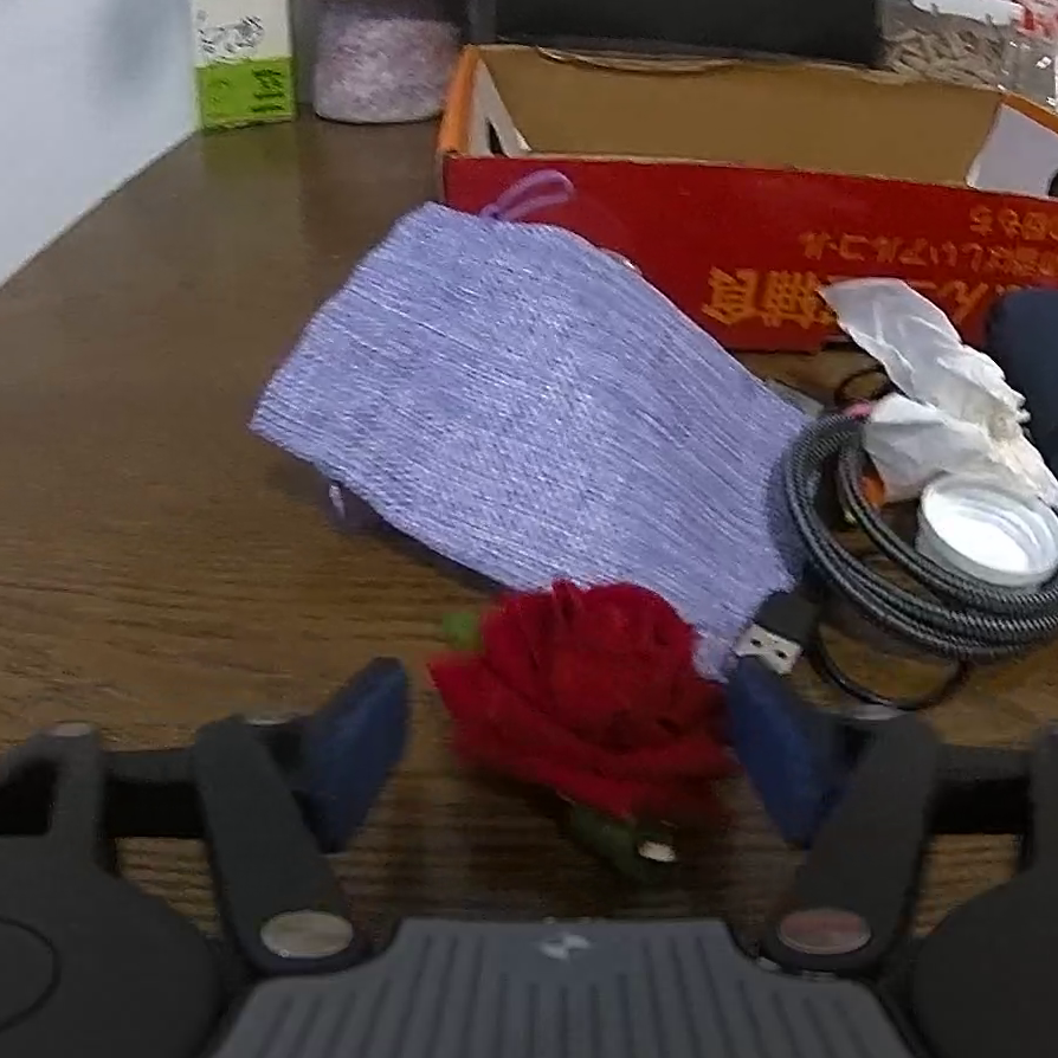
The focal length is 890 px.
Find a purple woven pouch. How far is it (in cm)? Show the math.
Position in the image: (527, 424)
Opposite edges: (344, 282), (785, 585)
Apparent span = √((785 − 344)² + (585 − 282)²) = 535 px
Actual span ≈ 13.9 cm
Depth = focal length × actual span ÷ apparent span = 890 × 13.9 ÷ 535 = 23.1 cm
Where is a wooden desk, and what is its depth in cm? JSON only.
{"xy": [18, 518], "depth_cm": 22.8}
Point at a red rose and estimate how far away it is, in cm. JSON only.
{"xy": [593, 708], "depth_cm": 14.5}
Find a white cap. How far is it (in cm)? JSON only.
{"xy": [989, 524], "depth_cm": 21.3}
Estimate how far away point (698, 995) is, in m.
0.05
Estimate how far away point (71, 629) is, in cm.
19.6
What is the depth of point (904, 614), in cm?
19.0
